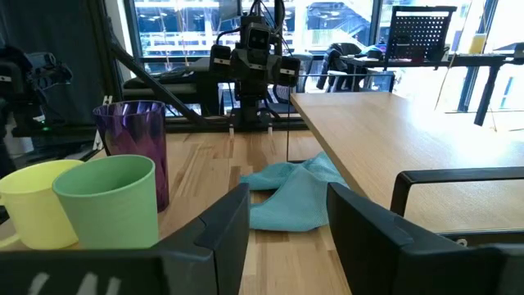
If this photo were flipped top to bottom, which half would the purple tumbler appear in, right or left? Left.
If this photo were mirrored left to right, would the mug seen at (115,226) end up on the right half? Yes.
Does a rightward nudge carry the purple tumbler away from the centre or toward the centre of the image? Toward the centre.
